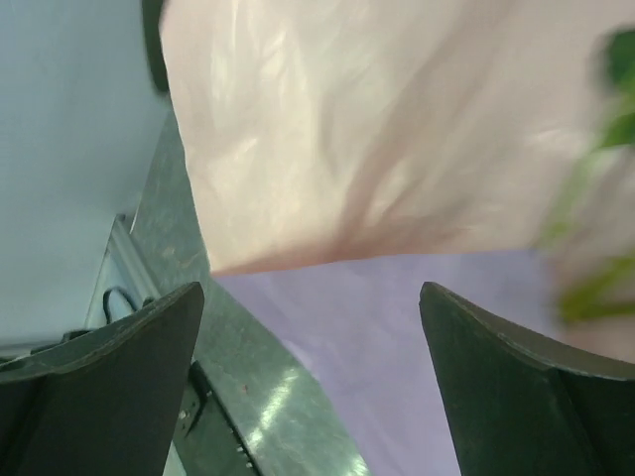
1. Seen from the camera, which is farther off, the point at (541, 211) or the point at (182, 413)?
the point at (182, 413)
2. how far is the point at (70, 306) from the point at (71, 170) in real life
29.0cm
3. I want to know how far the point at (70, 306) is from the camera.
74.7cm
4. Estimate the distance from the camera to the point at (176, 178).
54.3cm
